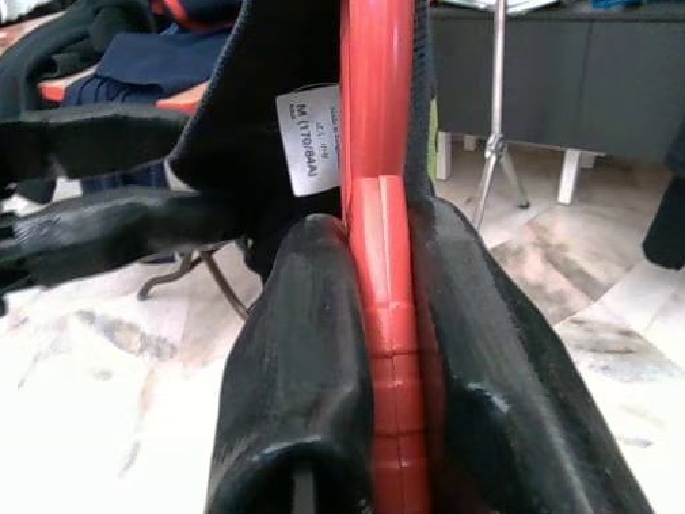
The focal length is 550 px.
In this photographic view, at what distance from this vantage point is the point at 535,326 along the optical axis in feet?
0.213

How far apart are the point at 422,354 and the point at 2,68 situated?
2.440 ft

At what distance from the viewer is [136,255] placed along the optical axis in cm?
17.1

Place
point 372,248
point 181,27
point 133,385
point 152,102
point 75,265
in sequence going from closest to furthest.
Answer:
1. point 372,248
2. point 75,265
3. point 152,102
4. point 181,27
5. point 133,385

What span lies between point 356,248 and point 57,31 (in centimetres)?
76.0

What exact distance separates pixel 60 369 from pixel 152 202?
1.305 meters

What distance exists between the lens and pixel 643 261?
1349mm

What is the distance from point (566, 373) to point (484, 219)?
61.75 inches

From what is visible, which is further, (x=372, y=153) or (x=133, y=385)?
(x=133, y=385)

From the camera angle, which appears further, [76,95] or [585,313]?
[585,313]

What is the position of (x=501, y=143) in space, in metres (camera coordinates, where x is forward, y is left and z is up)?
(1.306, -0.375, 0.268)

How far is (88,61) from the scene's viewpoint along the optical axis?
2.177 feet

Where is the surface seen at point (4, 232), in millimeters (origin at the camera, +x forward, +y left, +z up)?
(161, 102, 7)

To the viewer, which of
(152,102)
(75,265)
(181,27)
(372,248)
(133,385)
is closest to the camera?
(372,248)

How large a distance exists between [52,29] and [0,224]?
26.18 inches

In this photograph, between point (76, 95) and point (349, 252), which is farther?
point (76, 95)

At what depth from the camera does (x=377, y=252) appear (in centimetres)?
7.8

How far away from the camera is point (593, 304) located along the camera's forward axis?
1.244 metres

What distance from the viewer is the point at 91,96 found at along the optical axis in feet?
1.980

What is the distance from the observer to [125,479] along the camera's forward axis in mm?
1016

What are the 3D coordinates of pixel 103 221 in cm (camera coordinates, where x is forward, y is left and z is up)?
(16.4, 7.3, 1.1)

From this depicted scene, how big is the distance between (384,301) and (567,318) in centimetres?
125.5

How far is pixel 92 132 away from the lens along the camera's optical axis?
0.215 m
